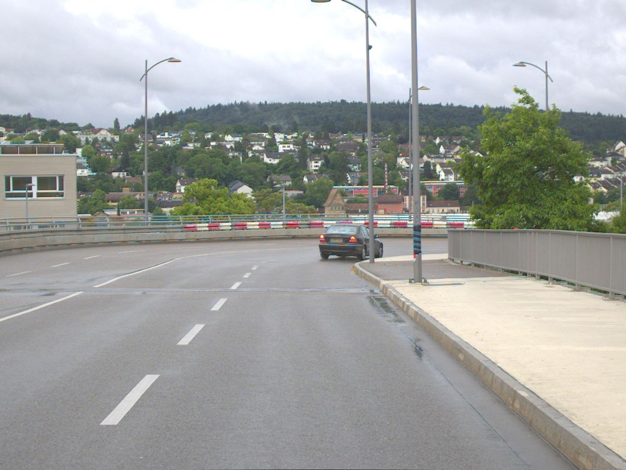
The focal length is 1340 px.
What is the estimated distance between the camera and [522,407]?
1031 cm

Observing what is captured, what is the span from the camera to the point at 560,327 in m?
15.6

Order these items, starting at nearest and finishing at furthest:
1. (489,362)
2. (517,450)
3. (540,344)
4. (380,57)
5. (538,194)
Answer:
(517,450) → (489,362) → (540,344) → (538,194) → (380,57)

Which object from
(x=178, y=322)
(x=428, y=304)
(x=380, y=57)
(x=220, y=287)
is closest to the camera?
(x=178, y=322)

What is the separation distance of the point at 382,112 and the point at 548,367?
31.8 m

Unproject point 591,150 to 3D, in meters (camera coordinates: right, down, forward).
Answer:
(7.92, -2.38, 38.07)

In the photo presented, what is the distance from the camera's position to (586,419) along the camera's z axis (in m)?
8.91

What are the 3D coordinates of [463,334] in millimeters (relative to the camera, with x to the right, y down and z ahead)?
(1715, 1126, 15300)

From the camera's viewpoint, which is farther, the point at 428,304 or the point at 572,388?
the point at 428,304

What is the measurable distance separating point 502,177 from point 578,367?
27.0 m

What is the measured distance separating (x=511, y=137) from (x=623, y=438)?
97.5ft

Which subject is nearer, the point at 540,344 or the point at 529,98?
the point at 540,344

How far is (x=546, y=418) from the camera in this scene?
9.26 m

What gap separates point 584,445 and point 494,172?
3130 cm

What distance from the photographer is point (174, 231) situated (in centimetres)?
6314

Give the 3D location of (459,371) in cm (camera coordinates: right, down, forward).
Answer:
(143, 132, 1302)

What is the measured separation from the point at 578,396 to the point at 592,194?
28274mm

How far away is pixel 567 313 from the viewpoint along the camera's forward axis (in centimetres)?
1760

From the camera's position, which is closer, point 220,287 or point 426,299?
point 426,299

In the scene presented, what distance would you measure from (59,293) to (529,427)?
17446 millimetres

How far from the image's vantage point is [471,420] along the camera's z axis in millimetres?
10031

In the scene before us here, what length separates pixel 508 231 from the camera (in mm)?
31973

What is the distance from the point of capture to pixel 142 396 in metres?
11.1
